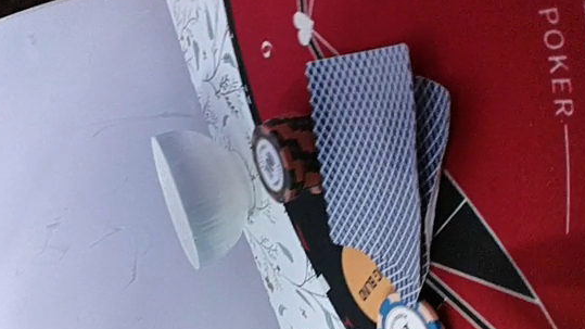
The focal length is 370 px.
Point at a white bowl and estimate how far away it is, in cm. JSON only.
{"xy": [204, 178], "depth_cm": 26.3}
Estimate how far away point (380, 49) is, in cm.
10.9
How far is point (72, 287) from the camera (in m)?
0.375
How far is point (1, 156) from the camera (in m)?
0.359
